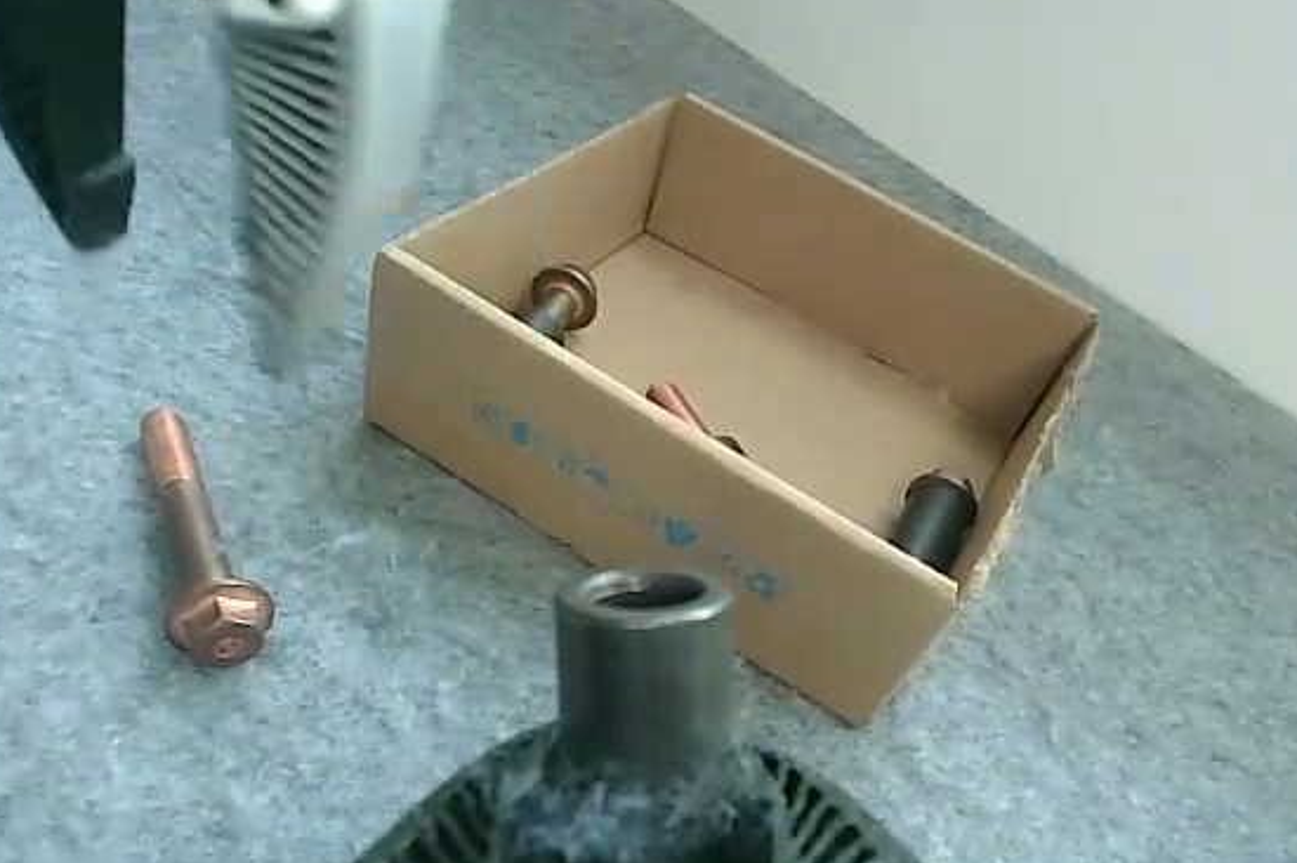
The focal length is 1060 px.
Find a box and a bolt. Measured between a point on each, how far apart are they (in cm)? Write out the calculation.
Box: at (637, 493), depth ≈ 24.2 cm
Bolt: at (201, 543), depth ≈ 22.9 cm
Offset in the image plane ≈ 9.3 cm
Depth offset = 24.2 - 22.9 = 1.3 cm
Total distance = sqrt(offset in the image plane^2 + depth offset^2) = sqrt(9.3^2 + 1.3^2) = 9.4 cm
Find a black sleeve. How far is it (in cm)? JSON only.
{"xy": [644, 673], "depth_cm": 10.3}
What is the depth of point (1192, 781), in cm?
27.7
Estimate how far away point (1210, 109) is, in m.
0.408
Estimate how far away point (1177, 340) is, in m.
0.447
